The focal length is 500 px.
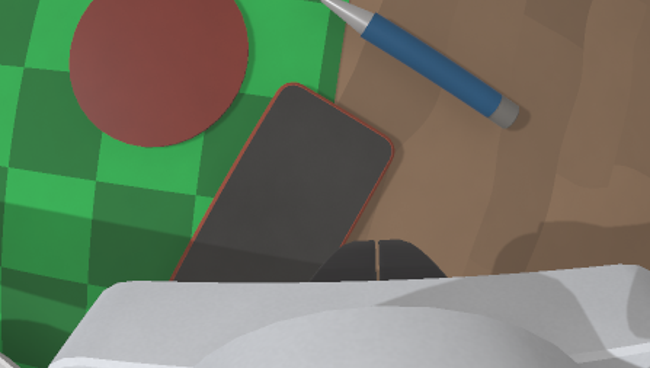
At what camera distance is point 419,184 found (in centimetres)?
27.9

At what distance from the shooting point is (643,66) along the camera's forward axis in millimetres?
298

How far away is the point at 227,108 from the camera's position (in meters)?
0.262

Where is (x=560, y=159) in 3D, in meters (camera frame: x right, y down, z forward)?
(0.148, -0.015, 0.290)

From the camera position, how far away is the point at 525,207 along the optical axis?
288mm

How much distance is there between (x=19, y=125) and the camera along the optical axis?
250 mm

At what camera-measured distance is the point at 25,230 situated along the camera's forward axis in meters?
0.252

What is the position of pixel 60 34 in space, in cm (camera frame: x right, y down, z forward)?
(-15.4, -8.5, 25.2)

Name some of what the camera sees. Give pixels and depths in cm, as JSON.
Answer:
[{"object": "coaster", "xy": [159, 56], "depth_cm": 25.6}, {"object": "marker", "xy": [425, 60], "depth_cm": 26.1}, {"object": "phone", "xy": [288, 194], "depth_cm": 26.1}]

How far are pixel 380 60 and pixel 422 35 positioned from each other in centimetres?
3.0

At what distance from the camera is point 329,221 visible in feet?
0.867

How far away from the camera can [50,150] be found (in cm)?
25.3
